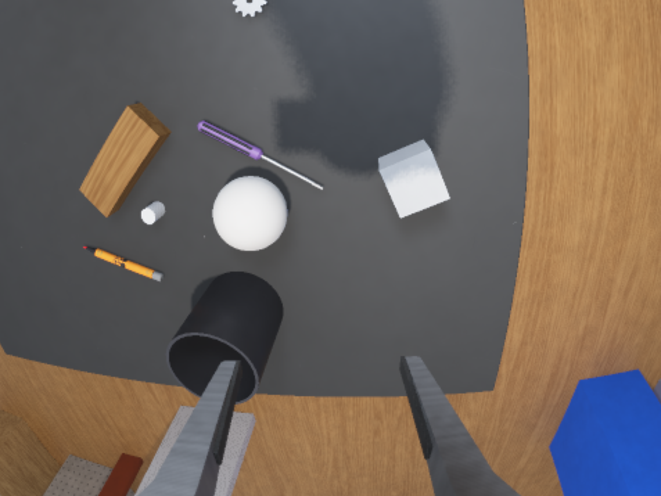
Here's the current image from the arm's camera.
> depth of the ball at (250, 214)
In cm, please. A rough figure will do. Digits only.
30
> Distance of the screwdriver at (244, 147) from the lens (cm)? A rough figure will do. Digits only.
33
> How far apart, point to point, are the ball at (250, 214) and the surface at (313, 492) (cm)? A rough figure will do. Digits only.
201
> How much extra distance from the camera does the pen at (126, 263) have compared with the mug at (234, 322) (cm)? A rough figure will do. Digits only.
8
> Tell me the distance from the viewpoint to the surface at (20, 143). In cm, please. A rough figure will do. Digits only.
36
